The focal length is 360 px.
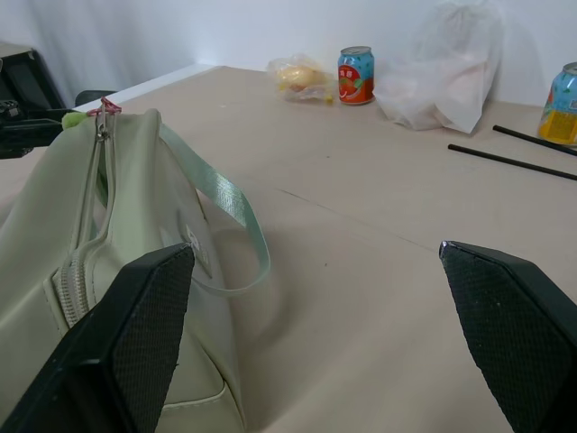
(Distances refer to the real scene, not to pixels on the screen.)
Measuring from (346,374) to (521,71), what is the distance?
0.513 metres

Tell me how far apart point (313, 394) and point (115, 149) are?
19.3 centimetres

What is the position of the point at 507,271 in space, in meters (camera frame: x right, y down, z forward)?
(0.047, 0.011, 0.074)

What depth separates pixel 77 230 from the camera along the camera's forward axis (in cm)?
16.5

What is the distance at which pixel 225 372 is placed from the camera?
0.165 m

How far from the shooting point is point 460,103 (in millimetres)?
467

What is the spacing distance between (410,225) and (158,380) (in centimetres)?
31.0

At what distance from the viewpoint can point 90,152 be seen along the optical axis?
20.1 cm

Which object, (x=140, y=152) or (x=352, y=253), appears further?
(x=352, y=253)

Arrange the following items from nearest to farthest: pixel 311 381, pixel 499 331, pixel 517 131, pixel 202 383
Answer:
pixel 499 331, pixel 202 383, pixel 311 381, pixel 517 131

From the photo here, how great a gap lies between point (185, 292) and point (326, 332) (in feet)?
0.593

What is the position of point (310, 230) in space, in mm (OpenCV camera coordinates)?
(26, 14, 358)

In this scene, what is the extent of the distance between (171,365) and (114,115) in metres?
0.210

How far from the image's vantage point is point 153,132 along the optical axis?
22.9cm

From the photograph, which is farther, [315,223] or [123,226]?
[315,223]

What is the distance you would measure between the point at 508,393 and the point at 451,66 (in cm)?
52.4

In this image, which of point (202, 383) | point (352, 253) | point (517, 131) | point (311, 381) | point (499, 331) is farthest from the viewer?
point (517, 131)

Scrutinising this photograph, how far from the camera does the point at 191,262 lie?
101 mm

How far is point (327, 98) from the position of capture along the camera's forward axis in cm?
64.0

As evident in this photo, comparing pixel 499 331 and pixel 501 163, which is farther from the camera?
pixel 501 163

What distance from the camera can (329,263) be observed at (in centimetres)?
31.3

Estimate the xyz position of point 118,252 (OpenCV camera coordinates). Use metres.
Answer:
(-0.071, 0.015, 0.152)

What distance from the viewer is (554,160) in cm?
39.9
